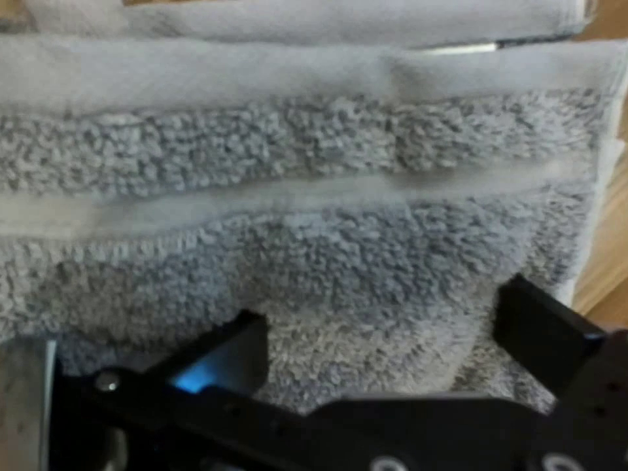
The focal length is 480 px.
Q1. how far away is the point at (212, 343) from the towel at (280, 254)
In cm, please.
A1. 3cm

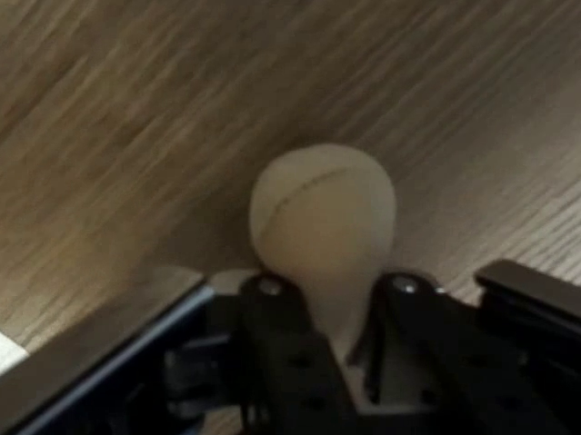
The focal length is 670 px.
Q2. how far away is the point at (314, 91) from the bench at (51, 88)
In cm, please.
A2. 6cm

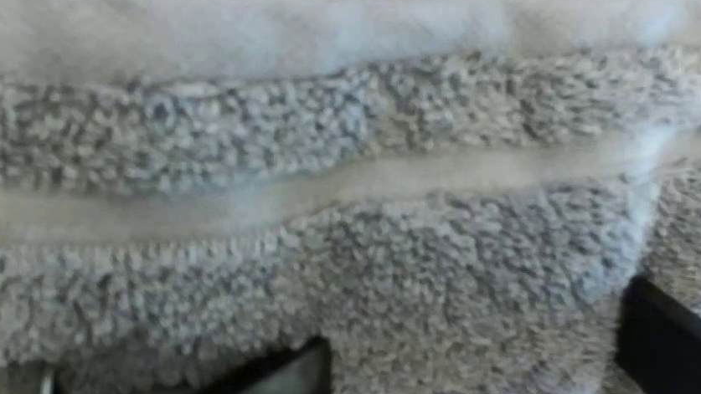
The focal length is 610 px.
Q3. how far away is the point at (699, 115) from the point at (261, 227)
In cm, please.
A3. 10cm

